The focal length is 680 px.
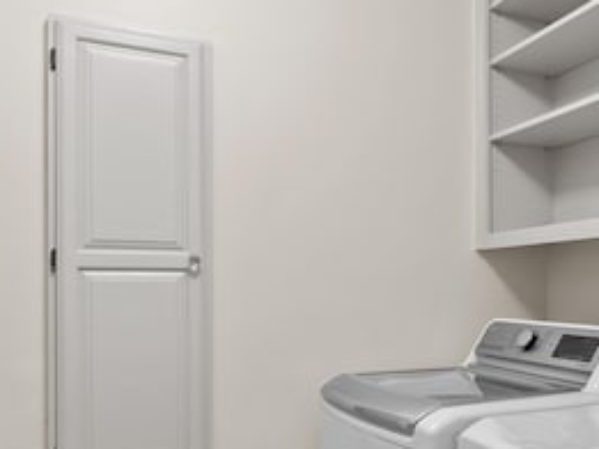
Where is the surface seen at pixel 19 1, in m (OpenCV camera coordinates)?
(-0.66, -0.54, 1.97)

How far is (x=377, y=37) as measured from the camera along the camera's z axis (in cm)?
226

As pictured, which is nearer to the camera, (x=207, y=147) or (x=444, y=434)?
(x=444, y=434)

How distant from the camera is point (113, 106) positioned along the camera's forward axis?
196 centimetres

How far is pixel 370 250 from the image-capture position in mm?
2177

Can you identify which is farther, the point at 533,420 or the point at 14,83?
the point at 14,83

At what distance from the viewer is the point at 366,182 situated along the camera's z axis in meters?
2.20

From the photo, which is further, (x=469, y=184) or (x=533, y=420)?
(x=469, y=184)

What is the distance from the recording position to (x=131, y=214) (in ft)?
6.37

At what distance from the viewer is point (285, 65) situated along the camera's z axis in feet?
7.09

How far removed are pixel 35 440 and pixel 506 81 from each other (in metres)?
1.76

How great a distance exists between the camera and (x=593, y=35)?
195 centimetres

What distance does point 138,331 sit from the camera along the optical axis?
75.4 inches

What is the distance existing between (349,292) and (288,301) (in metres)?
0.20

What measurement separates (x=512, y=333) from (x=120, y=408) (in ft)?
3.65

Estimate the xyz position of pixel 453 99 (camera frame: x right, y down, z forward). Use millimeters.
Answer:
(532, -423, 2322)

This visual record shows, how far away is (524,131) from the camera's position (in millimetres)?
2110

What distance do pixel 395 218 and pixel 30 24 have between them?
1099 mm

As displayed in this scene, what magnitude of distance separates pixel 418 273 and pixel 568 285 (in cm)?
55

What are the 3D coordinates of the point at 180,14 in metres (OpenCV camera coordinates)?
(-0.30, -0.57, 2.08)

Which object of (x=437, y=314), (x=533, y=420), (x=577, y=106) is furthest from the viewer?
(x=437, y=314)

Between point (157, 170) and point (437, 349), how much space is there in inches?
39.9

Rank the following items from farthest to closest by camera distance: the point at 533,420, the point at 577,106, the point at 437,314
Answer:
the point at 437,314 > the point at 577,106 > the point at 533,420
